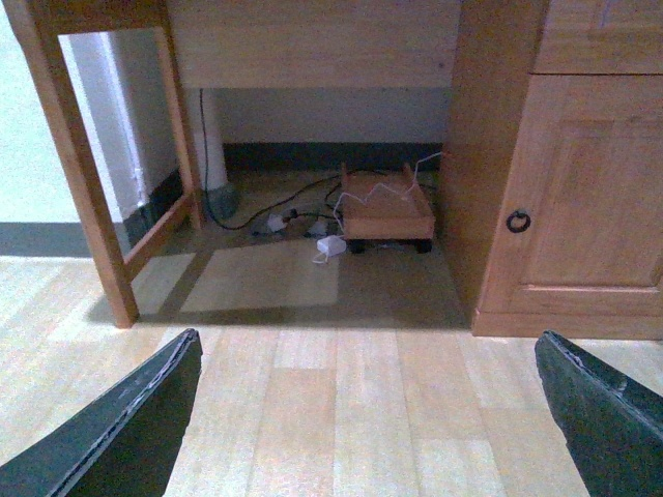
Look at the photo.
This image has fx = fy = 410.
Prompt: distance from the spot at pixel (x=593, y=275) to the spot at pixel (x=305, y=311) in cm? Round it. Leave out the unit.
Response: 60

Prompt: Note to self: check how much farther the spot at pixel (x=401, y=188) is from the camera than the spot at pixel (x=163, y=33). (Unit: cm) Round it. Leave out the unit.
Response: 34

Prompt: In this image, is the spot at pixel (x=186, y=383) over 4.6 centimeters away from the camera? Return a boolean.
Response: true

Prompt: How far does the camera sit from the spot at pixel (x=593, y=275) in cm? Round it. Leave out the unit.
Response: 81

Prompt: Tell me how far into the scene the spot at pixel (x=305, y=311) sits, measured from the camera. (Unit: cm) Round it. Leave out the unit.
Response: 96

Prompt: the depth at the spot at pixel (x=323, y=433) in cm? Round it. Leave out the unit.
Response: 69

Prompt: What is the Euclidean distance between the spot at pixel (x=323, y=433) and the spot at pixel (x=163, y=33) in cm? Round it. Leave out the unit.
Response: 100

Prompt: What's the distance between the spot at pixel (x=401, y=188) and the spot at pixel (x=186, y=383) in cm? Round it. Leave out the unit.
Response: 132

